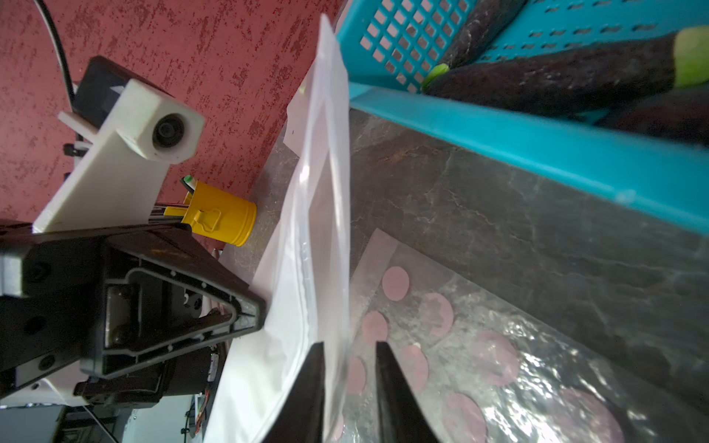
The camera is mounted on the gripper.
If I crop the image to keep only what lies right of the gripper, will the eggplant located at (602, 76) still be in the crop?
yes
Scanning sideways across the image, starting from which edge, right or left, would the eggplant turn up later?
left
